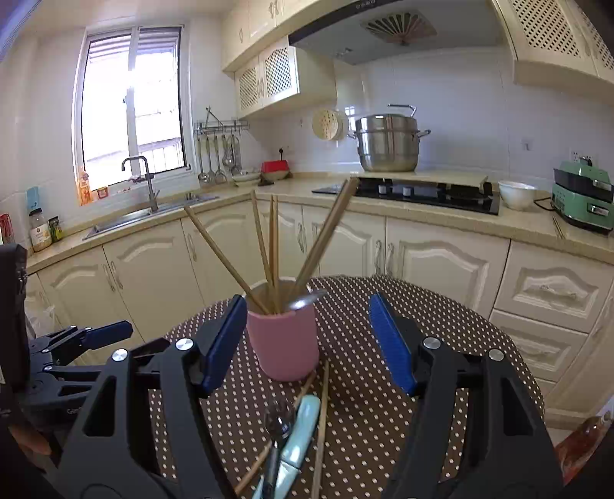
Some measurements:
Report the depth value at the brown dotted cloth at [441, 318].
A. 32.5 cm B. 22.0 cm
A
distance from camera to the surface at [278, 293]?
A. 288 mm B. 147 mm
A
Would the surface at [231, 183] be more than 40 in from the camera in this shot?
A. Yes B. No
A
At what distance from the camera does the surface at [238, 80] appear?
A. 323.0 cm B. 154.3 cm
B
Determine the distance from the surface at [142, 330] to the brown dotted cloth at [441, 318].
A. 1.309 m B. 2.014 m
A
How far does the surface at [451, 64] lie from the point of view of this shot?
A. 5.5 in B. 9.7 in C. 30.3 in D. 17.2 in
C
